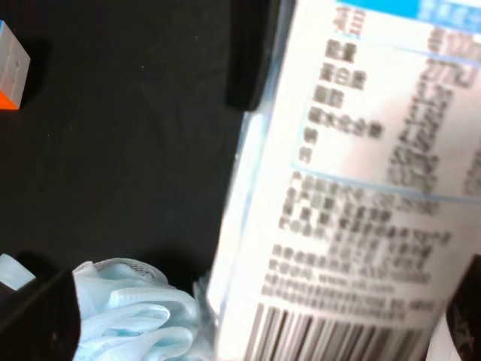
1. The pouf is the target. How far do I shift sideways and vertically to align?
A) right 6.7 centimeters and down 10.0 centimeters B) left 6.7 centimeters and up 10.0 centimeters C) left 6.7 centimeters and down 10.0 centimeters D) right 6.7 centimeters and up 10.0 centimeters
C) left 6.7 centimeters and down 10.0 centimeters
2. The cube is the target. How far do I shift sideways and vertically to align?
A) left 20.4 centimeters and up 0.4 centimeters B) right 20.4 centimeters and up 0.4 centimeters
A) left 20.4 centimeters and up 0.4 centimeters
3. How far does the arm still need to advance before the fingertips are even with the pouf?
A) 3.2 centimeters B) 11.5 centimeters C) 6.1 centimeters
B) 11.5 centimeters
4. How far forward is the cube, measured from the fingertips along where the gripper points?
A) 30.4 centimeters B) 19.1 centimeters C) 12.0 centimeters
A) 30.4 centimeters
